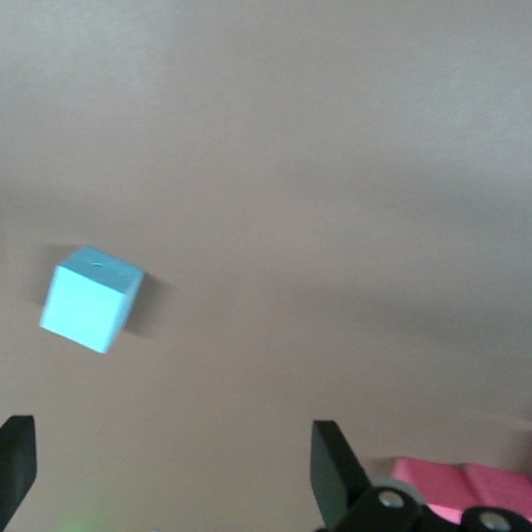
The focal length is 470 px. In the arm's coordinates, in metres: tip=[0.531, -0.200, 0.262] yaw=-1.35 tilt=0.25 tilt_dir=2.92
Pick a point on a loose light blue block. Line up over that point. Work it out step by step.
Loose light blue block: pixel (91, 299)
Where the gripper would land: (224, 243)
Error right in the picture ≈ -0.105 m
Error up in the picture ≈ -0.034 m
Picture right, in the arm's axes = (cos(yaw), sin(yaw)) = (cos(-1.35), sin(-1.35)) = (0.219, -0.976)
Picture up, in the arm's axes = (-sin(yaw), cos(yaw)) = (0.976, 0.219)
Move = error right * picture right + error up * picture up = -0.105 * (0.219, -0.976) + (-0.034) * (0.976, 0.219) = (-0.056, 0.095) m
Goal = tip + move = (0.531, -0.200) + (-0.056, 0.095) = (0.475, -0.105) m
Distance to move = sqrt((-0.056)^2 + 0.095^2) = 0.110 m
Lined up before the move (within 0.02 m)? 0.110 >= 0.02, so no
